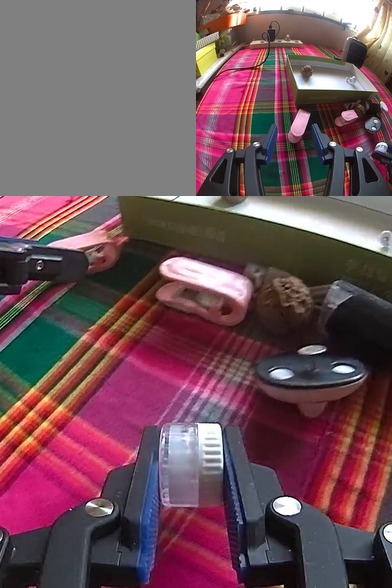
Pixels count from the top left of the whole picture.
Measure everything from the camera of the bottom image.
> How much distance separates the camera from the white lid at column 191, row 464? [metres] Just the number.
0.098
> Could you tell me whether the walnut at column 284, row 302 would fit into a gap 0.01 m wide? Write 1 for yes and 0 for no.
0
